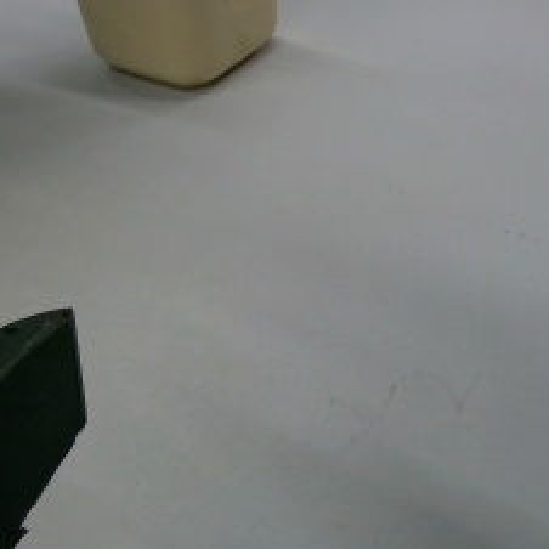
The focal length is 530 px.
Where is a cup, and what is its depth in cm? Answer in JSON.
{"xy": [178, 37], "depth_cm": 23.8}
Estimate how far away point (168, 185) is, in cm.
21.7
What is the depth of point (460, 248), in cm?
18.3
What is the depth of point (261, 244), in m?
0.191
